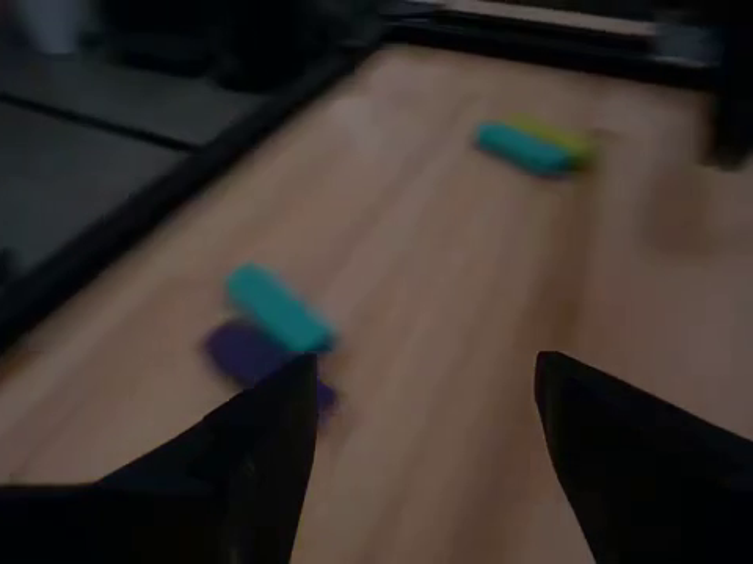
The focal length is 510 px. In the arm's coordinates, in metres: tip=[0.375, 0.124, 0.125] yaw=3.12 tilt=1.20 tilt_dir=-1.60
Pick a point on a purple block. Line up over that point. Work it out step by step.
Purple block: pixel (256, 353)
Spot straight below the gripper: below the picture
Offset right in the picture ~ -0.071 m
Offset up in the picture ~ 0.097 m
Picture right, in the arm's axes = (cos(yaw), sin(yaw)) = (cos(3.12), sin(3.12)) = (-1.000, 0.022)
Picture up, in the arm's axes = (-sin(yaw), cos(yaw)) = (-0.022, -1.000)
Move = offset right * picture right + offset up * picture up = -0.071 * (-1.000, 0.022) + 0.097 * (-0.022, -1.000) = (0.069, -0.099) m
New position = tip + move = (0.375, 0.124) + (0.069, -0.099) = (0.444, 0.025) m
Distance to move = sqrt(0.069**2 + (-0.099)**2) = 0.121 m
Lined up before the move (within 0.02 m)? 0.121 >= 0.02, so no
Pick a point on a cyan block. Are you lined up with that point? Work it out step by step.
Cyan block: pixel (278, 307)
Spot straight below the gripper: below the picture
Offset right in the picture ~ -0.065 m
Offset up in the picture ~ 0.129 m
Picture right, in the arm's axes = (cos(yaw), sin(yaw)) = (cos(3.12), sin(3.12)) = (-1.000, 0.022)
Picture up, in the arm's axes = (-sin(yaw), cos(yaw)) = (-0.022, -1.000)
Move = offset right * picture right + offset up * picture up = -0.065 * (-1.000, 0.022) + 0.129 * (-0.022, -1.000) = (0.062, -0.130) m
New position = tip + move = (0.375, 0.124) + (0.062, -0.130) = (0.437, -0.006) m
Distance to move = sqrt(0.062**2 + (-0.130)**2) = 0.144 m
Lined up (within 0.02 m)? 0.144 >= 0.02, so no
